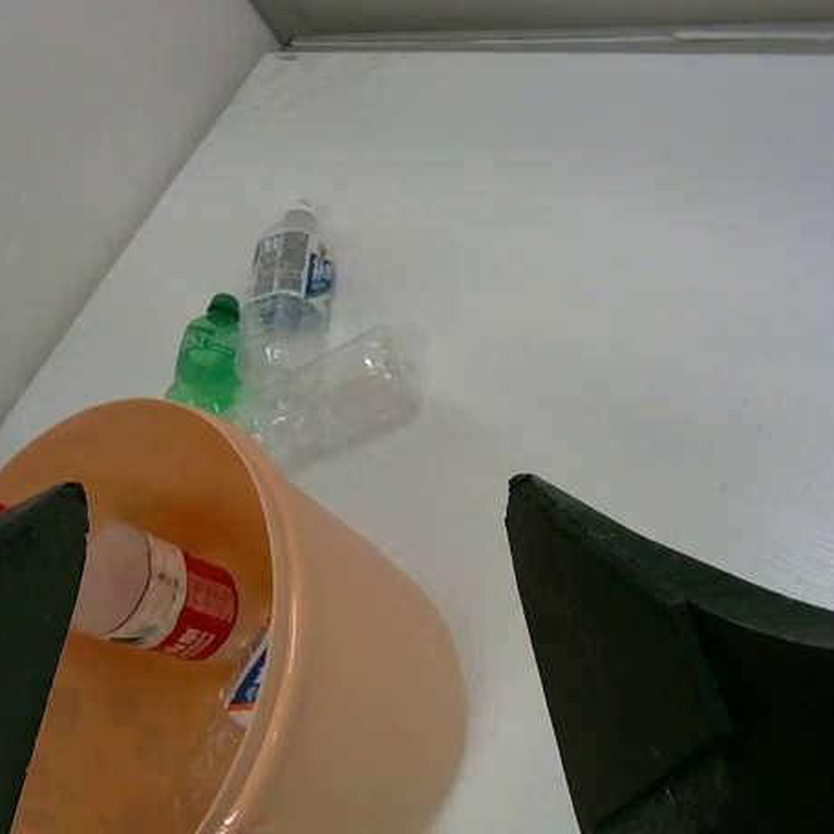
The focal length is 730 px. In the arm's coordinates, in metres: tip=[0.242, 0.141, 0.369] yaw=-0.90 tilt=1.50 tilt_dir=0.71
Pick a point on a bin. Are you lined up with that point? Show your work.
Bin: pixel (364, 635)
Where the gripper would land if lowered vertically: (616, 748)
Offset right in the image ≈ -0.069 m
Offset up in the image ≈ 0.028 m
Image right, in the arm's axes = (cos(yaw), sin(yaw)) = (cos(-0.90), sin(-0.90)) = (0.622, -0.783)
Image up, in the arm's axes = (-sin(yaw), cos(yaw)) = (0.783, 0.622)
Move = offset right × image right + offset up × image up = -0.069 × (0.622, -0.783) + 0.028 × (0.783, 0.622) = (-0.021, 0.071) m
Target = tip + move = (0.242, 0.141) + (-0.021, 0.071) = (0.221, 0.212) m
Distance to move = √((-0.021)² + 0.071²) = 0.074 m
Lined up (within 0.02 m)? 0.074 ≥ 0.02, so no
